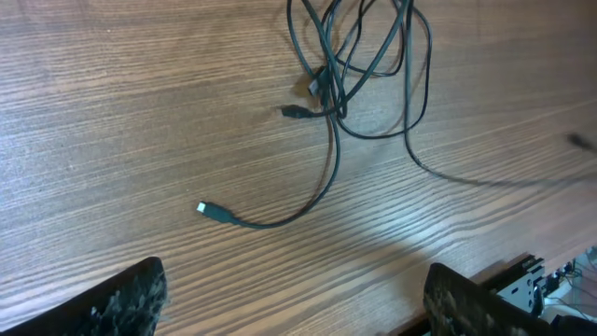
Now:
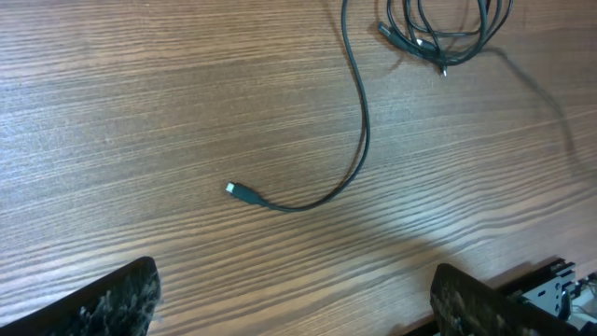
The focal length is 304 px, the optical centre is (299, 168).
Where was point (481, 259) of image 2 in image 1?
[456, 262]
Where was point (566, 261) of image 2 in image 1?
[536, 257]
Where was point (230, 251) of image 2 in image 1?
[205, 271]
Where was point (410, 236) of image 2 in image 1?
[386, 243]
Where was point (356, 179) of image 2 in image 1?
[329, 191]
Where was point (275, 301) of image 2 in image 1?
[254, 319]
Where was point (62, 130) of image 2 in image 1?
[22, 159]
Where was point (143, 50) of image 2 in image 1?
[105, 76]
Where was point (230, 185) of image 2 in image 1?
[202, 204]
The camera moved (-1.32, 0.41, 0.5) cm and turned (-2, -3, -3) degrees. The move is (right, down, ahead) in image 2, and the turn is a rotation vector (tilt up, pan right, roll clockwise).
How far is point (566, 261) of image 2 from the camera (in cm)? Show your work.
Same point in image 1: (536, 257)
Lens distortion: small
With the camera's turn undone = (536, 257) rotated by (2, 3, 3) degrees = (555, 262)
Shift in x = 555 − 566 = -11 px
Pixels from centre = 555 − 299 = 256 px
Depth = (focal length × move right − pixels from centre × move ahead) / shift = (304 × (-1.32) − 256 × 0.5) / (-11) = (-401.28 − 128) / (-11) = -529.28 / (-11) = 48.1 cm
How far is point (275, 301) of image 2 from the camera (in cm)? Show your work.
Same point in image 1: (254, 319)
Lens distortion: small
With the camera's turn undone = (254, 319) rotated by (2, 3, 3) degrees = (263, 303)
Shift in x = 263 − 275 = -12 px
Pixels from centre = 263 − 299 = -36 px
Depth = (focal length × move right − pixels from centre × move ahead) / shift = (304 × (-1.32) − (-36) × 0.5) / (-12) = (-401.28 − (-18)) / (-12) = -383.28 / (-12) = 31.9 cm
